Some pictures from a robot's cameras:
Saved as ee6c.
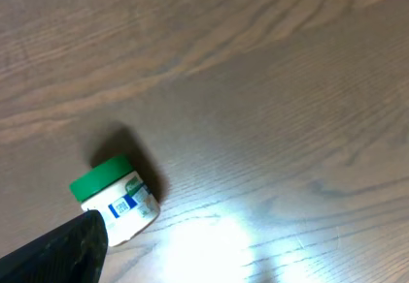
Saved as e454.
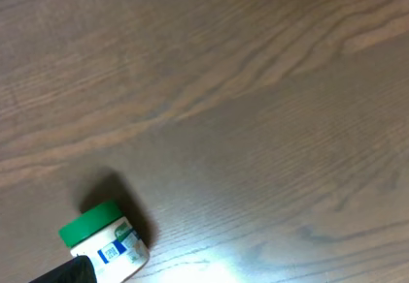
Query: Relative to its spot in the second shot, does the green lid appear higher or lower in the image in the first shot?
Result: higher
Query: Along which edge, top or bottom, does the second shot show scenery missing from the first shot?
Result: top
